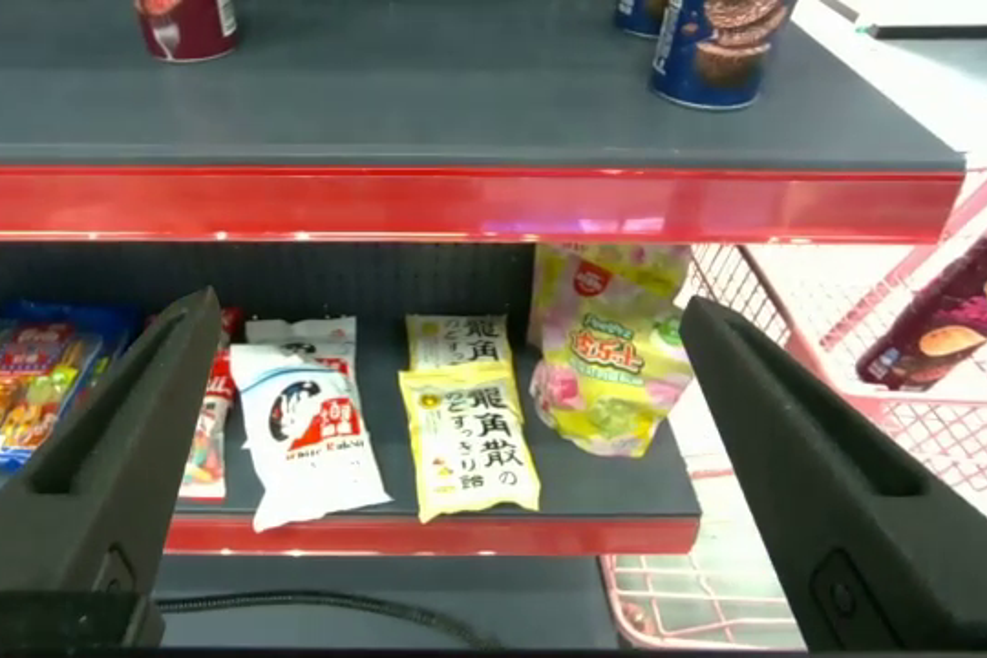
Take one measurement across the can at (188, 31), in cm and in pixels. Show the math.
Actual size ≈ 6.2 cm
Edges: (141, 31), (236, 31)
Apparent size = 236 − 141 = 95 px
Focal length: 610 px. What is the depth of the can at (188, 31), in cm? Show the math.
Depth = focal length × actual size ÷ apparent size = 610 × 6.2 ÷ 95 = 39.8 cm
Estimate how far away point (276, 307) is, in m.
0.754
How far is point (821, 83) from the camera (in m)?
0.380
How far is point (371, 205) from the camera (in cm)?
30.9
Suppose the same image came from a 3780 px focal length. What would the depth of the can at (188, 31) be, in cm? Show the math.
Depth = focal length × actual size ÷ apparent size = 3780 × 6.2 ÷ 95 = 246.7 cm
